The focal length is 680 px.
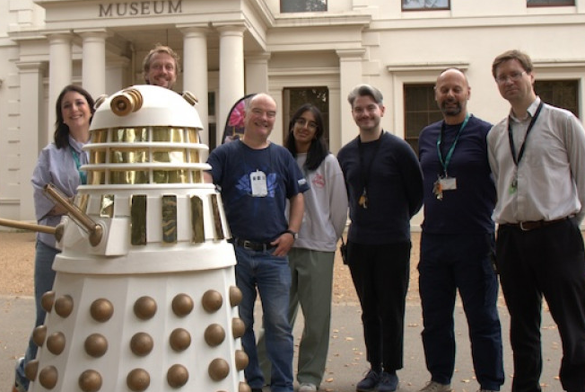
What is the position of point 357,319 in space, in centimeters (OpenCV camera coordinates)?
(66, 126, 700)

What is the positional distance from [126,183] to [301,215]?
5.39ft

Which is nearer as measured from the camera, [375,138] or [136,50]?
[375,138]

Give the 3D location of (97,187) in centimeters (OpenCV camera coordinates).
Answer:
(-90, -4, 309)

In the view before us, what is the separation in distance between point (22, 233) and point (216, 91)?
6.46 metres

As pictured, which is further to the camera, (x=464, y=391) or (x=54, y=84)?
(x=54, y=84)

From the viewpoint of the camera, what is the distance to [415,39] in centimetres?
1762

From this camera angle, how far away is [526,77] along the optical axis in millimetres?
4069

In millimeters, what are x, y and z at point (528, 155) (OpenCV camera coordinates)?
(1373, -240, 4017)

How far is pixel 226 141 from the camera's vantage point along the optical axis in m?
4.54

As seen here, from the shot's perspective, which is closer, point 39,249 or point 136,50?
point 39,249

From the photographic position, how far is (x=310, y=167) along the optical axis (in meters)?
4.89

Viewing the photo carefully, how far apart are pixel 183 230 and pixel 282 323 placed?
1.44m

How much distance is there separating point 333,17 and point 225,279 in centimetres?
1475

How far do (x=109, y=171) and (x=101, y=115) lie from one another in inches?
11.3

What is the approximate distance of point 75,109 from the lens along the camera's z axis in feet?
13.5

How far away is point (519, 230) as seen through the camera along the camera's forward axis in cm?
405

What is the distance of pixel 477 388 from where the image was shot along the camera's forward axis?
4.81 m

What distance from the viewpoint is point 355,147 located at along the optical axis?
501 cm

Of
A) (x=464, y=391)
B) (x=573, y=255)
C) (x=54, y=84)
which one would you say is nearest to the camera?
(x=573, y=255)

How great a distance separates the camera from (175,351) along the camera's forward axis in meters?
3.00

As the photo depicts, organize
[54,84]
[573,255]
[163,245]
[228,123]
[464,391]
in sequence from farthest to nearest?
[54,84] → [228,123] → [464,391] → [573,255] → [163,245]

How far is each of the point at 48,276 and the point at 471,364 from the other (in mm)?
3271
